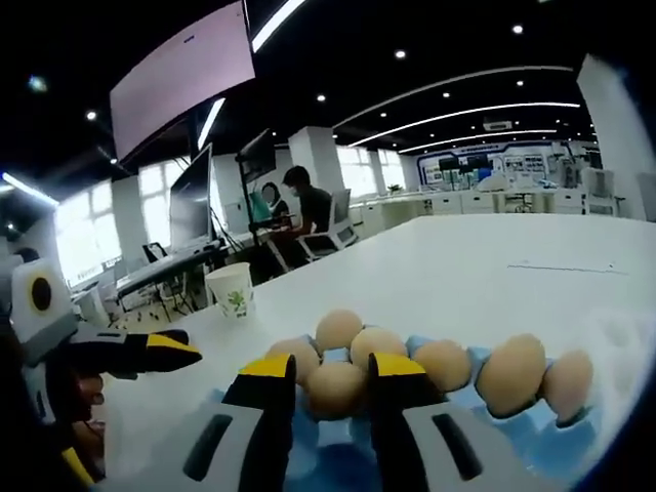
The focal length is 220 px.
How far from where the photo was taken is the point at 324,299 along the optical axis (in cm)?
34.0

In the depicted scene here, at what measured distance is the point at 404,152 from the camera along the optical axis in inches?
218.58

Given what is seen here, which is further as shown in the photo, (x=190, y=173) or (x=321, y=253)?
(x=321, y=253)

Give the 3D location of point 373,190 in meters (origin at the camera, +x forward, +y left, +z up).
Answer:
(5.904, -1.200, 1.831)

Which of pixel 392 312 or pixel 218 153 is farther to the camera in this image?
pixel 218 153

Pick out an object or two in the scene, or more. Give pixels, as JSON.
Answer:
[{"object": "blue egg tray", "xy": [533, 436]}]

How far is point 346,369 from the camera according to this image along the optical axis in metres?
0.11

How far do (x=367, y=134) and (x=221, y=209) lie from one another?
13.763 ft

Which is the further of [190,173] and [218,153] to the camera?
[218,153]

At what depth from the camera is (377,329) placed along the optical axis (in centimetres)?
14.4

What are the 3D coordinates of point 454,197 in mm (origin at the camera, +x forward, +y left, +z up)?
(2214, -1463, 679)

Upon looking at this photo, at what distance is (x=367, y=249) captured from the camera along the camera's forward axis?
59.2 centimetres

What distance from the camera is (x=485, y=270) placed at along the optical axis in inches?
11.59

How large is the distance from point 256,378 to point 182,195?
2.171 ft

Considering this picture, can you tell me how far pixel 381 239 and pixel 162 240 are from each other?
4.38 meters

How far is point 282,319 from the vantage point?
0.30m

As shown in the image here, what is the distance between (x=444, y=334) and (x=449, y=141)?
6927 millimetres

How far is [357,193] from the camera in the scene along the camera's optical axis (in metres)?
5.70
